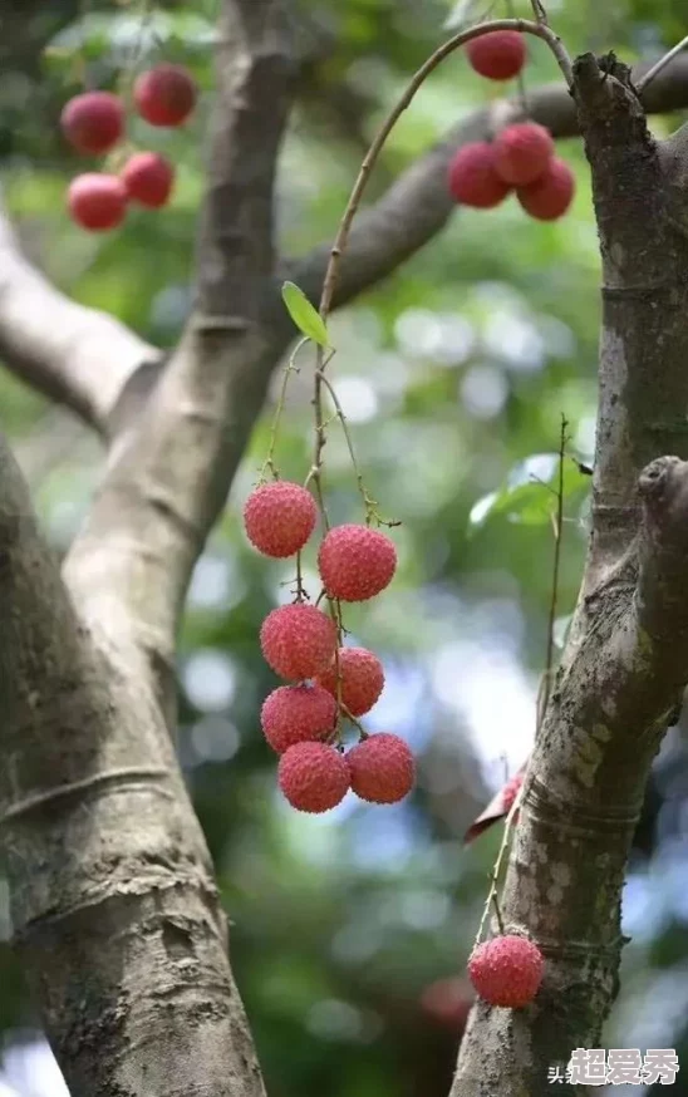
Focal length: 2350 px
Question: Say the depth of the point at (255,58). Give it in inches.
Answer: about 60.4 inches

Question: Say the depth of the cluster of lychees at (324,660). Give it in inches.
Answer: about 38.2 inches

Question: Say the depth of the pink fruit at (313,777). Give it in inches.
Answer: about 37.9 inches

Question: Say the depth of the lychee stem at (402,107). Give it in inches.
Answer: about 39.7 inches

Question: Say the depth of the fruit cluster hanging at (511,146). Give it in inches.
Answer: about 53.7 inches

